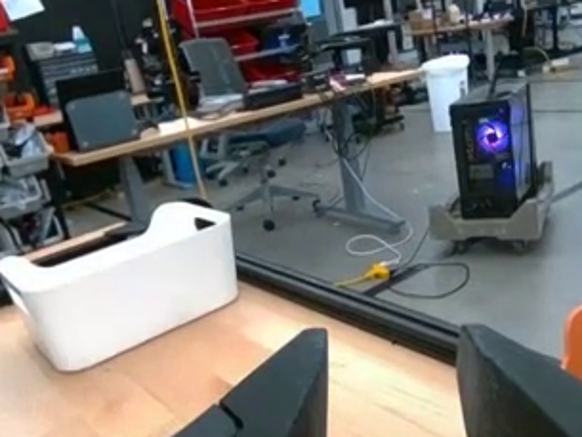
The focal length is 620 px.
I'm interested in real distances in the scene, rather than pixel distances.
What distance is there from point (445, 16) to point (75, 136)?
3.470 metres

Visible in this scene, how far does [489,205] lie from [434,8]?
280.0cm

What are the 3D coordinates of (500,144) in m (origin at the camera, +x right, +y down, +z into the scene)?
(0.890, -0.313, 2.573)

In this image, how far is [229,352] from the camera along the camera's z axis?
0.511 metres

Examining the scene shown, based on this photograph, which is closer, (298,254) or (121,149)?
(121,149)

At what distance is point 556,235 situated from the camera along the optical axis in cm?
274.6

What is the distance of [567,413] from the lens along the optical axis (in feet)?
0.222

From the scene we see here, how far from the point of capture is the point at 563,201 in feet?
10.358

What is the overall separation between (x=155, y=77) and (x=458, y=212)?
1847 mm

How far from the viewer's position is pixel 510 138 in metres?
2.550

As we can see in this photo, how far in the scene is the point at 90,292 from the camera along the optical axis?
0.519 meters

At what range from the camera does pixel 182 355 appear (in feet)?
1.707

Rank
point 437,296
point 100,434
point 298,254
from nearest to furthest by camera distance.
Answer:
point 100,434 < point 437,296 < point 298,254

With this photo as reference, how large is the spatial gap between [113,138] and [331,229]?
1.291 metres

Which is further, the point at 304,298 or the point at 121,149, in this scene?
the point at 121,149

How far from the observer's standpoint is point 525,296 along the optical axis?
7.405ft

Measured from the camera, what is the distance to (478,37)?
5.181 meters

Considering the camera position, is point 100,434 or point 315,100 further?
point 315,100

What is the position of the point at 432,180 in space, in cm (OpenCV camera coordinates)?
(90.7, -24.1, 391.1)

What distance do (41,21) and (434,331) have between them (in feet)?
16.118

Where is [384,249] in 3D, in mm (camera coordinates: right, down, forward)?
(463, 152, 3011)

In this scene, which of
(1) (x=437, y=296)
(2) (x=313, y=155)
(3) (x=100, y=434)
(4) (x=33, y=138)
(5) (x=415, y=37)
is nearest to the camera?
(3) (x=100, y=434)

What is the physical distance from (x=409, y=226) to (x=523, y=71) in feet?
9.016
